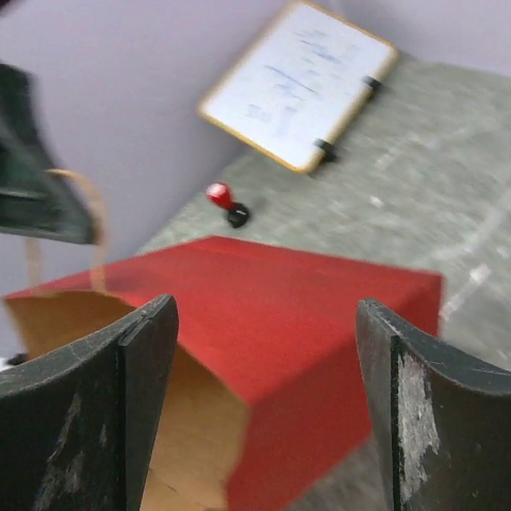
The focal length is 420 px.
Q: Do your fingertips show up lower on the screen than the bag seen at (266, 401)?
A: No
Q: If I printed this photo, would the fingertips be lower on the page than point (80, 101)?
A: Yes
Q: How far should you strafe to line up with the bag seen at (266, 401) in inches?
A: Left: 0.2 in
